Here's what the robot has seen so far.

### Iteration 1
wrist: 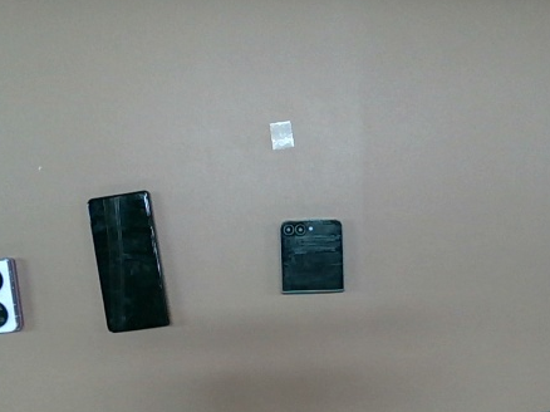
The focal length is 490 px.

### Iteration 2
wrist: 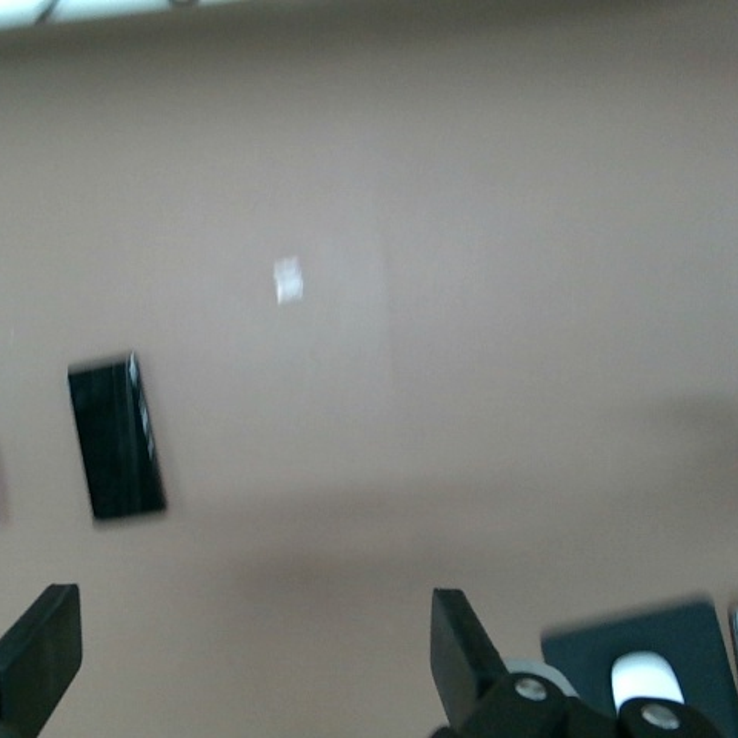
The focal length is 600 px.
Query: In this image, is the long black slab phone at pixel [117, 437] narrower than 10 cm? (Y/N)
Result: Y
